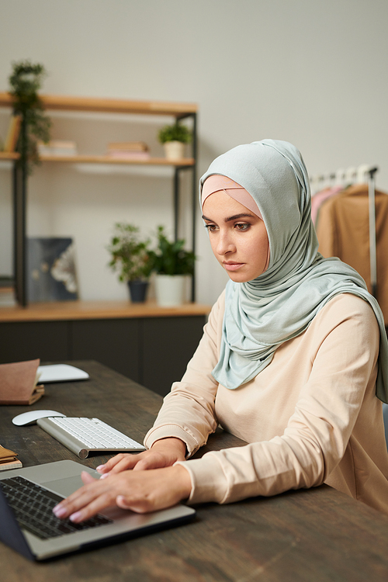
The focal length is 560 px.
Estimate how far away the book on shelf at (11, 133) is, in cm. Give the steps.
Edges: (17, 115), (8, 152)
Physical size: about 21.6 cm
Apparent size = sqrt((17 - 8)^2 + (152 - 115)^2) = 38 px
Distance from the camera = focal length * physical size / apparent size = 560 * 21.6 / 38 = 318.3 cm
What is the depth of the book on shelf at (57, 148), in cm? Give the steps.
Edges: (37, 147), (76, 147)
Physical size: about 22.9 cm
Apparent size = 76 - 37 = 39 px
Distance from the camera = focal length * physical size / apparent size = 560 * 22.9 / 39 = 328.8 cm
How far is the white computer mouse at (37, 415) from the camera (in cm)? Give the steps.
Edges: (12, 422), (59, 412)
Physical size: about 11.7 cm
Apparent size = sqrt((59 - 12)^2 + (422 - 412)^2) = 48 px
Distance from the camera = focal length * physical size / apparent size = 560 * 11.7 / 48 = 136.5 cm
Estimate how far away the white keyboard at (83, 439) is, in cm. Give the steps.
Edges: (36, 421), (144, 449)
Physical size: about 24.1 cm
Apparent size = sqrt((144 - 36)^2 + (449 - 421)^2) = 112 px
Distance from the camera = focal length * physical size / apparent size = 560 * 24.1 / 112 = 120.5 cm
